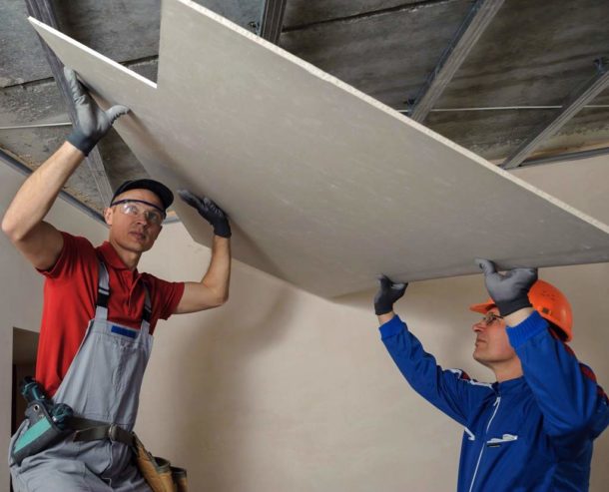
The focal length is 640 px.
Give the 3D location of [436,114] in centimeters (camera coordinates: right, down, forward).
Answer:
(63, -63, 304)

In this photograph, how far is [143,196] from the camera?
2.45 meters

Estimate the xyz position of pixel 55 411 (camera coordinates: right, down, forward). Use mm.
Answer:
(-756, 503, 1940)

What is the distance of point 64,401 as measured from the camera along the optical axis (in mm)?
2029

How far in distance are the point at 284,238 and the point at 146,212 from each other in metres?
0.58

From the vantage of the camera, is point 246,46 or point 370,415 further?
point 370,415

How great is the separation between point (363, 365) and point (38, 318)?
1.68 meters

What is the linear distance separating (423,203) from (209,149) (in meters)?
0.69

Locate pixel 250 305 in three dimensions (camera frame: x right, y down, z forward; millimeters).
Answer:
(-303, 334, 3566)

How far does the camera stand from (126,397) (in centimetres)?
219

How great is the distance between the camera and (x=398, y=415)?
3.41m

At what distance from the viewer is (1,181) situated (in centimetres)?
287

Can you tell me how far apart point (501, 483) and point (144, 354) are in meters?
1.32

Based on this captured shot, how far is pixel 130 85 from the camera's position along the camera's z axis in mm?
1776

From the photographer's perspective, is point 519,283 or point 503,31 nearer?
point 519,283

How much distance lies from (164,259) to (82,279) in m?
1.47

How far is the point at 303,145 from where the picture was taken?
1749mm

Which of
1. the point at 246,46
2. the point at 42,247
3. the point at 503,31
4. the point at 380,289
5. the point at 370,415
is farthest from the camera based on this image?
the point at 370,415

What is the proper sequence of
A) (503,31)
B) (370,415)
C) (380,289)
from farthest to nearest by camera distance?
(370,415), (380,289), (503,31)

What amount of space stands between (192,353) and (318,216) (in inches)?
62.1

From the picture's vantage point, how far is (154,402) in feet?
11.3

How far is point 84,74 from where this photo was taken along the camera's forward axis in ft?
6.17
